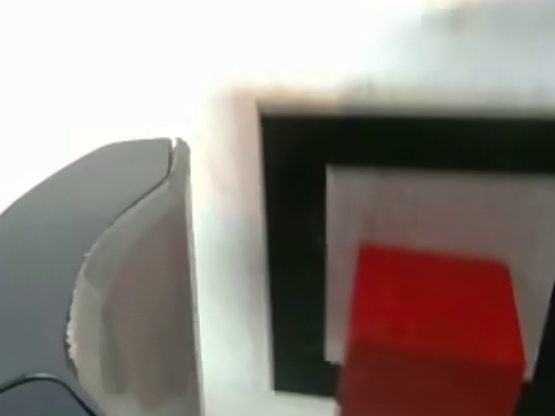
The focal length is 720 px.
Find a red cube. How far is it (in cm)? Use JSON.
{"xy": [433, 374], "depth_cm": 17.2}
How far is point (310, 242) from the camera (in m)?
0.207
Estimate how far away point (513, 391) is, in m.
0.169
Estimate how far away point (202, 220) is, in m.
0.213
